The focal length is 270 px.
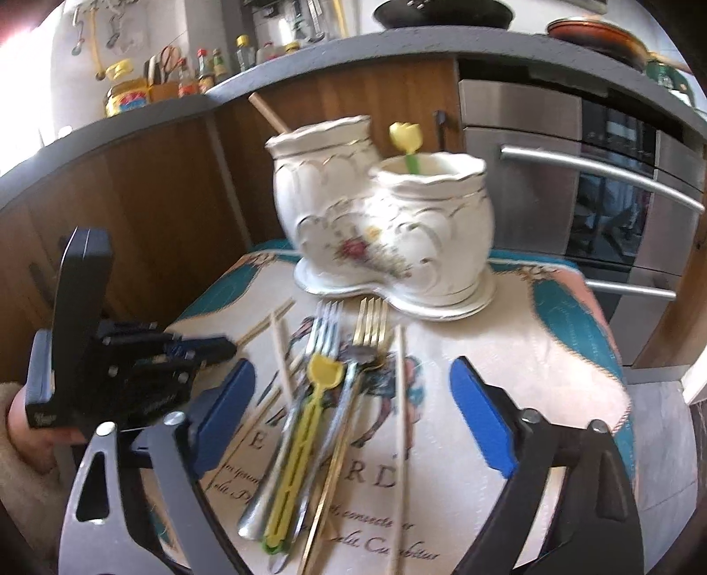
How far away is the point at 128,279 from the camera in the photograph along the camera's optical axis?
1.081ft

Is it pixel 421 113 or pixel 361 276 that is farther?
pixel 421 113

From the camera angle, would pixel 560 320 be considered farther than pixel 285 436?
Yes

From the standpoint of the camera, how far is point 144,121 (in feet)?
0.904

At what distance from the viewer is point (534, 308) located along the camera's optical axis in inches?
7.60

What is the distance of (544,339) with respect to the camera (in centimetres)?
16.8

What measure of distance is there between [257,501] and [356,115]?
0.473m

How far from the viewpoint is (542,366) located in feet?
0.496

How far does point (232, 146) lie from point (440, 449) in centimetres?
58.7

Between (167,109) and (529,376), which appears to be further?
(167,109)

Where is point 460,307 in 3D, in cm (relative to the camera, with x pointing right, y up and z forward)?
(8.0, -1.2, 18.6)

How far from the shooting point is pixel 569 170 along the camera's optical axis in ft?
0.948

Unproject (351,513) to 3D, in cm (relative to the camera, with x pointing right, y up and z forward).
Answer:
(0.0, -11.6, 10.6)

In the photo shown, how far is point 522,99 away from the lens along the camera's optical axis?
0.855ft

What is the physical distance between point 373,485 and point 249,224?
0.576 metres

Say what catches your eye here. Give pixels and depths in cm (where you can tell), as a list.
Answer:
- steel oven (596, 186)
- holder (384, 221): 16.9 cm
- yellow tulip-topped utensil (404, 134): 18.5 cm
- yellow plastic utensil (309, 412): 15.5 cm
- wooden stick (266, 112): 19.4 cm

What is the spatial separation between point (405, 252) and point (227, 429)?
5.43 inches

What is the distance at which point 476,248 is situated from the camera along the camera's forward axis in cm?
16.3
